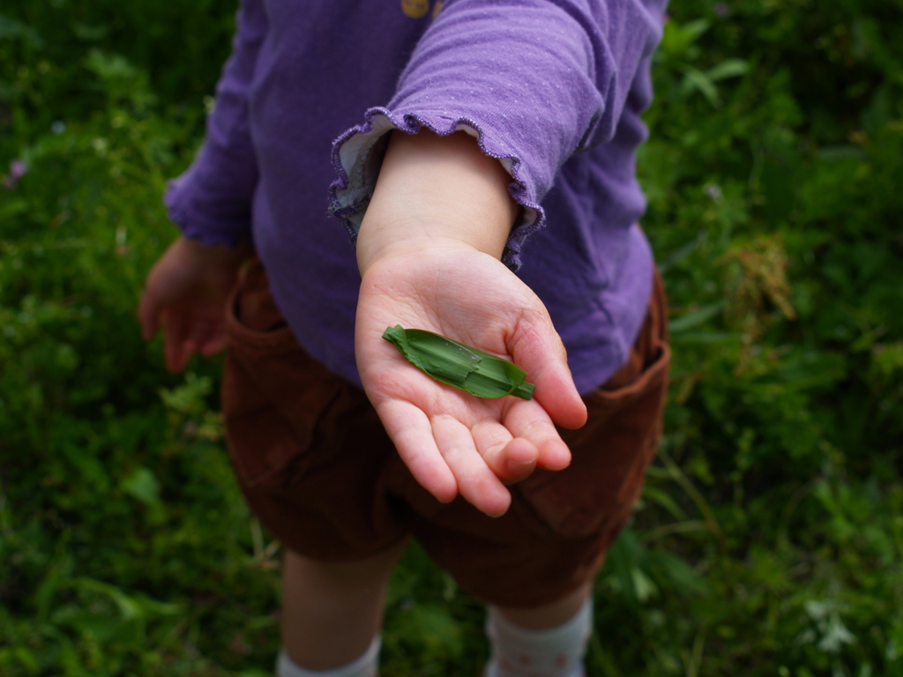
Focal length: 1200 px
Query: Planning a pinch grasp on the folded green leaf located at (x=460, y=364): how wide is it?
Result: 0.014 m
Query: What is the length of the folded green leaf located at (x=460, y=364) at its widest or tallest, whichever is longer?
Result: 0.056 m
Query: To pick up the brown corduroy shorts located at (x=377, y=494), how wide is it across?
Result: 0.211 m
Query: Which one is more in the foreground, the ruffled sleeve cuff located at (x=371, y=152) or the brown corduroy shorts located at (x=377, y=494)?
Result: The ruffled sleeve cuff
